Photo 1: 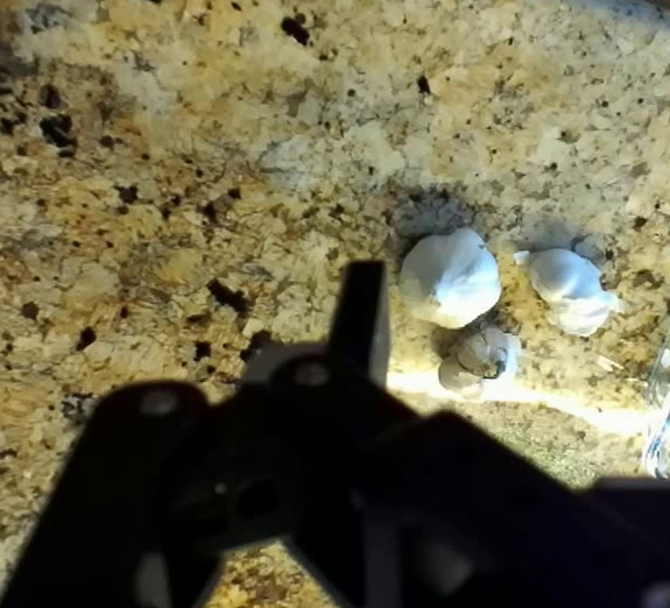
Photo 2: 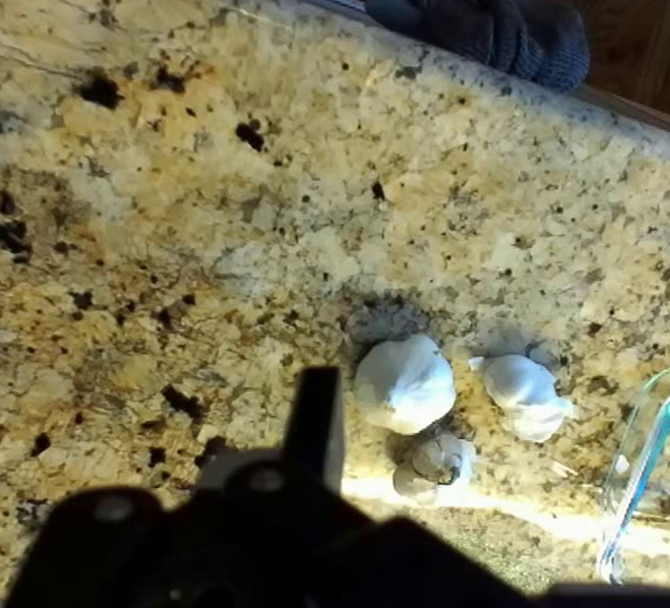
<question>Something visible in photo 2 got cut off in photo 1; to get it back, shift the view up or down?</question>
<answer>Up</answer>
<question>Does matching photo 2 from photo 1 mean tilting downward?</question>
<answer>No</answer>
